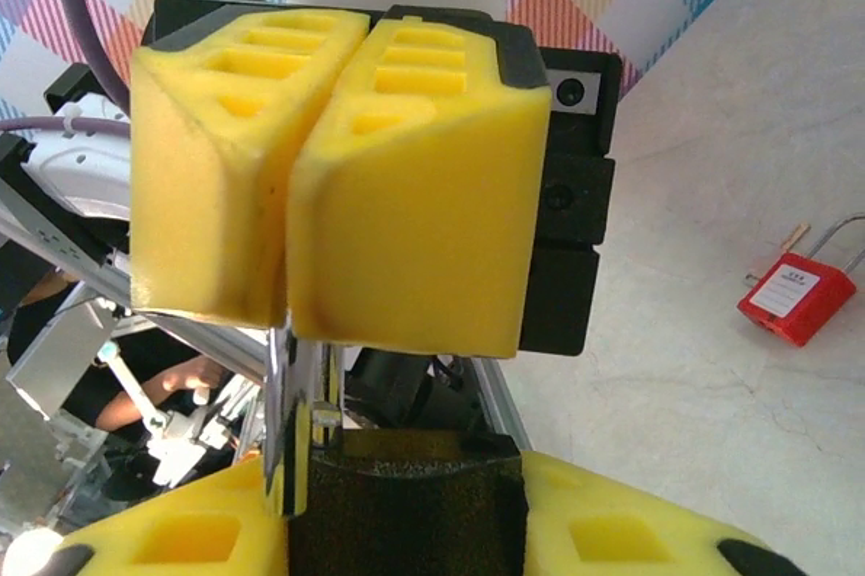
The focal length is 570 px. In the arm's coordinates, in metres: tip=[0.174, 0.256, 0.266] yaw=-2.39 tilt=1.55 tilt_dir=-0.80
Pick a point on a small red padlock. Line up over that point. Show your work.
Small red padlock: pixel (801, 293)
Spot straight below the gripper: below the image
Offset right in the image ~ 0.085 m
Offset up in the image ~ 0.214 m
Image right, in the arm's axes = (cos(yaw), sin(yaw)) = (cos(-2.39), sin(-2.39)) = (-0.731, -0.683)
Image up, in the arm's axes = (-sin(yaw), cos(yaw)) = (0.683, -0.731)
Move = offset right * image right + offset up * image up = 0.085 * (-0.731, -0.683) + 0.214 * (0.683, -0.731) = (0.084, -0.214) m
New position = tip + move = (0.174, 0.256) + (0.084, -0.214) = (0.258, 0.042) m
Distance to move = sqrt(0.084**2 + (-0.214)**2) = 0.230 m
Already lined up (within 0.02 m)? 0.230 >= 0.02, so no
